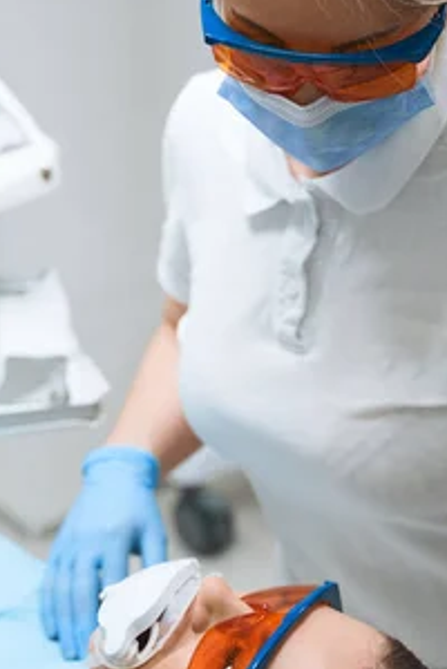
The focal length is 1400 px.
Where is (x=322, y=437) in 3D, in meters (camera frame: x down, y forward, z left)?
(0.09, 1.24, -0.09)

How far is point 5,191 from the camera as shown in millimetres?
1360

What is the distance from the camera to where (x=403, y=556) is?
1.29 meters

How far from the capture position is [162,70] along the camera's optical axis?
92.8 inches

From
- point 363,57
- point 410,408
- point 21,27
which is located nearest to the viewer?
point 363,57

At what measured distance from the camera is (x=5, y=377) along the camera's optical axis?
129 cm

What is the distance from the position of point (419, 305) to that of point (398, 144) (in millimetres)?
142

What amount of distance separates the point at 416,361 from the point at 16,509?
1303 millimetres

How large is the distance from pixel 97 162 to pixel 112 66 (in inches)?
6.5

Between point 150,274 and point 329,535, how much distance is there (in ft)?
4.08

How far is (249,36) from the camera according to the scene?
1.07 m

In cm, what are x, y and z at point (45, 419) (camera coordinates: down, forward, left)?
(8, 127, 16)

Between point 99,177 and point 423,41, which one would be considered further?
point 99,177

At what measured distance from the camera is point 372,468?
48.6 inches

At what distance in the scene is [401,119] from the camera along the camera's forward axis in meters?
1.12

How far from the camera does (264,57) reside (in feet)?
3.45

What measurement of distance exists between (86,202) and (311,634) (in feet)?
4.35

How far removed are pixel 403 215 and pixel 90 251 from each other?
125cm

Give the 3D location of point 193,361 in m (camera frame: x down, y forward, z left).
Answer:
(0.03, 1.34, 0.03)

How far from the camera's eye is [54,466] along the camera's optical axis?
2.48 metres

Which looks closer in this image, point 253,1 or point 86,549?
point 253,1

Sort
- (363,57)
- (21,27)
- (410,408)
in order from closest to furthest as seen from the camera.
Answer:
1. (363,57)
2. (410,408)
3. (21,27)

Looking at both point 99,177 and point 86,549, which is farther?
point 99,177
